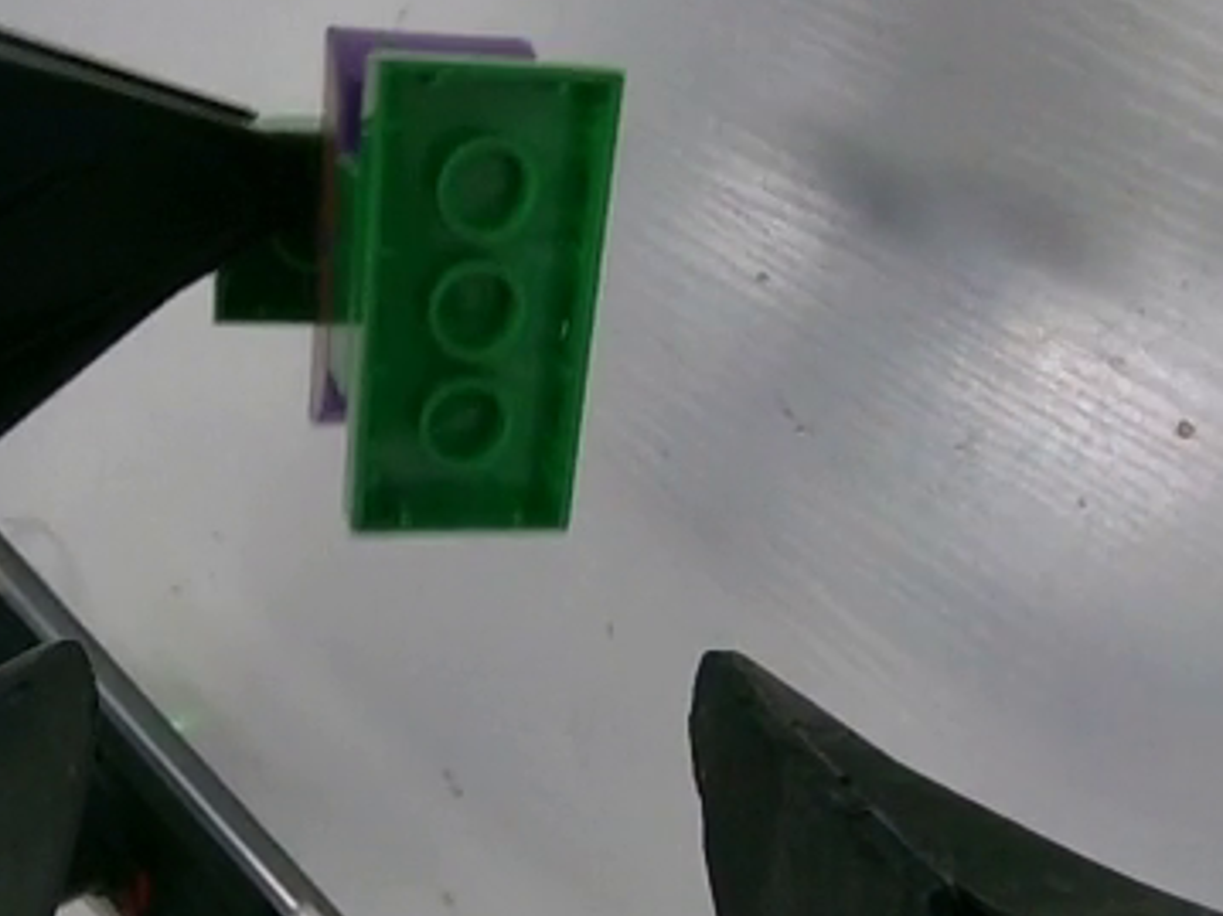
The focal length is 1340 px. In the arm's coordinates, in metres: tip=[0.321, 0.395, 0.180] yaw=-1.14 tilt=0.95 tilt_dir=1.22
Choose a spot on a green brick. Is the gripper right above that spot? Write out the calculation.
Green brick: pixel (482, 294)
Where the gripper would land: (996, 453)
Gap right in the image ≈ -0.020 m
Gap up in the image ≈ 0.039 m
Image right, in the arm's axes = (cos(yaw), sin(yaw)) = (cos(-1.14), sin(-1.14)) = (0.418, -0.909)
Image up, in the arm's axes = (-sin(yaw), cos(yaw)) = (0.909, 0.418)
Move = gap right × image right + gap up × image up = -0.020 × (0.418, -0.909) + 0.039 × (0.909, 0.418) = (0.027, 0.034) m
New position = tip + move = (0.321, 0.395) + (0.027, 0.034) = (0.348, 0.429) m
Distance to move = √(0.027² + 0.034²) = 0.043 m
Lined up (within 0.02 m)? 0.043 ≥ 0.02, so no
